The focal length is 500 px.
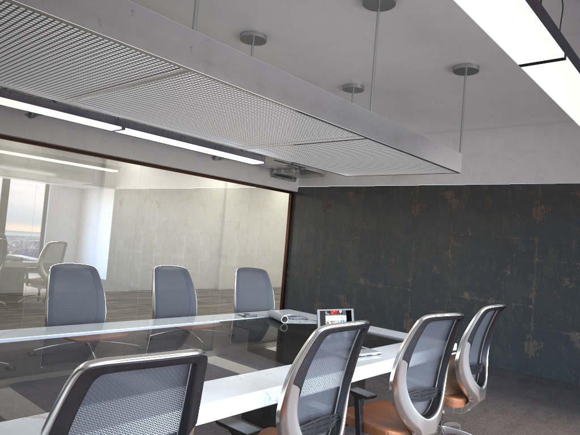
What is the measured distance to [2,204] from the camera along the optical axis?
230 inches

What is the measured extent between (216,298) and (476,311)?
405 centimetres

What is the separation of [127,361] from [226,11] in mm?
3552

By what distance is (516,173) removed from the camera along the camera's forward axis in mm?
6977

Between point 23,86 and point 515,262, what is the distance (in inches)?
245

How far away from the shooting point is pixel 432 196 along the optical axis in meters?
7.77

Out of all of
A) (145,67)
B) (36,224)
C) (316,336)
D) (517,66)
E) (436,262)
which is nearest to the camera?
(316,336)

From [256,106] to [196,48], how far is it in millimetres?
708

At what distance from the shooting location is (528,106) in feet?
19.9

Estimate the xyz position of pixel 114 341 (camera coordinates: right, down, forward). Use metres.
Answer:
(-1.15, 0.81, 3.29)

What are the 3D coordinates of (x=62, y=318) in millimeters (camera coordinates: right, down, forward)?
(-1764, 780, 3897)

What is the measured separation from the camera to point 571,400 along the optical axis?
5.53 metres

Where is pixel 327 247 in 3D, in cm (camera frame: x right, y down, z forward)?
(67, 53, 902)

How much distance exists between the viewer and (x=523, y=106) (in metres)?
6.08

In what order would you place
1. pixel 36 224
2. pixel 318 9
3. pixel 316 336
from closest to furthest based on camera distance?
pixel 316 336 < pixel 318 9 < pixel 36 224

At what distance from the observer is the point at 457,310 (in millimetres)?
7350

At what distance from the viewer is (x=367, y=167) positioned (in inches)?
204

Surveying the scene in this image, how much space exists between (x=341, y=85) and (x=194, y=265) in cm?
377

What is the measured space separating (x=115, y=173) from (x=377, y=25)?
14.7 ft

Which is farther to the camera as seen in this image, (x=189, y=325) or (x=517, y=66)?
(x=517, y=66)

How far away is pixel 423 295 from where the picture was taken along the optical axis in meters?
7.72

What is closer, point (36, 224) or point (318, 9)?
point (318, 9)

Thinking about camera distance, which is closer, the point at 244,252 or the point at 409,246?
the point at 409,246
